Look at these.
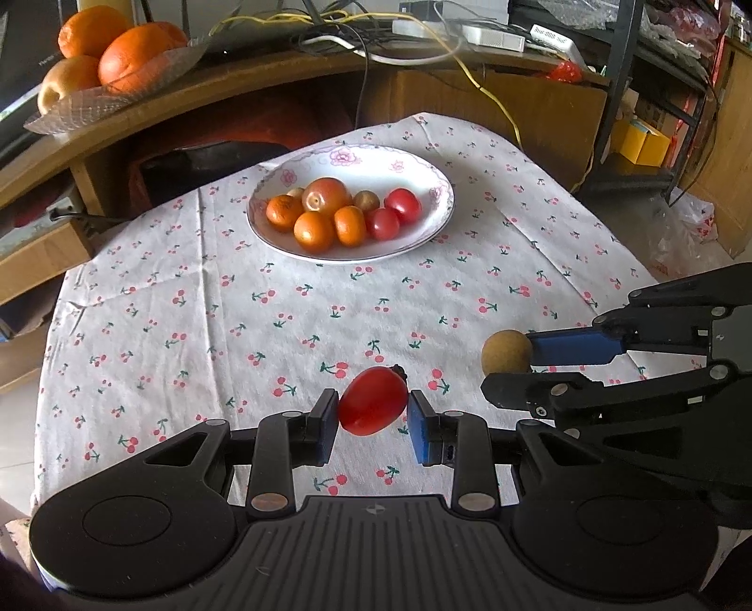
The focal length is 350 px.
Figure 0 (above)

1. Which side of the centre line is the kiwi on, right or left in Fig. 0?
Right
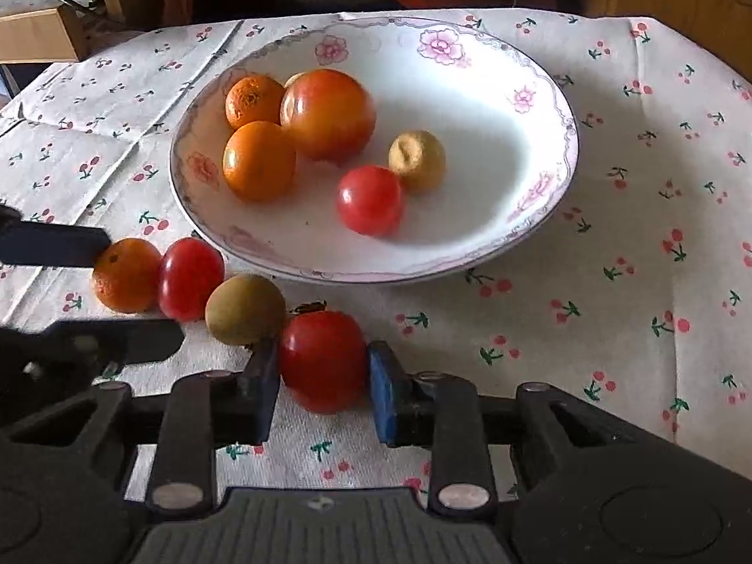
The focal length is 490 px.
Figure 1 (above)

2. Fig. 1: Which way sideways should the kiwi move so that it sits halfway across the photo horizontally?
Right
